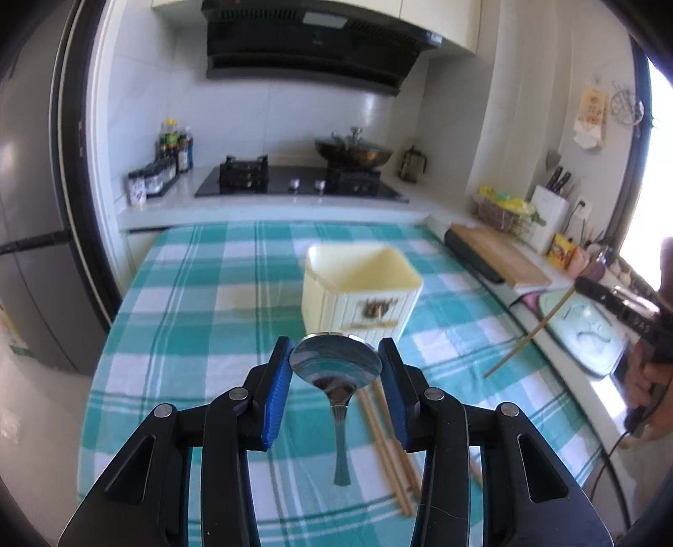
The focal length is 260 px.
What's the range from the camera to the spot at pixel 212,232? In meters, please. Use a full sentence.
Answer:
From where the picture was taken, the spot at pixel 212,232 is about 0.647 metres away.
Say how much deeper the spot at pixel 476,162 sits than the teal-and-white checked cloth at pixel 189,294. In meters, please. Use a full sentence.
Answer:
Relative to the teal-and-white checked cloth at pixel 189,294, the spot at pixel 476,162 is further back by 0.413 metres.
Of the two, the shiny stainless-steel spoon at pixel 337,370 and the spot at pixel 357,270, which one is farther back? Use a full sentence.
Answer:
Between the shiny stainless-steel spoon at pixel 337,370 and the spot at pixel 357,270, the greater distance from the camera belongs to the spot at pixel 357,270.
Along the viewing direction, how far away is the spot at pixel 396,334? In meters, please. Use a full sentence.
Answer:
The camera is separated from the spot at pixel 396,334 by 0.411 metres.
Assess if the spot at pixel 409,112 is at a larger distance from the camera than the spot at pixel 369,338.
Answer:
yes
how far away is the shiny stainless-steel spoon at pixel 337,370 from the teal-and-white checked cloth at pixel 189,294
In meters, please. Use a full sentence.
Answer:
The 3D distance between the teal-and-white checked cloth at pixel 189,294 and the shiny stainless-steel spoon at pixel 337,370 comes to 0.450 metres.
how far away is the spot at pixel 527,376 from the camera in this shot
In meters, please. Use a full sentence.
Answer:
In camera coordinates, the spot at pixel 527,376 has a depth of 0.385 metres.
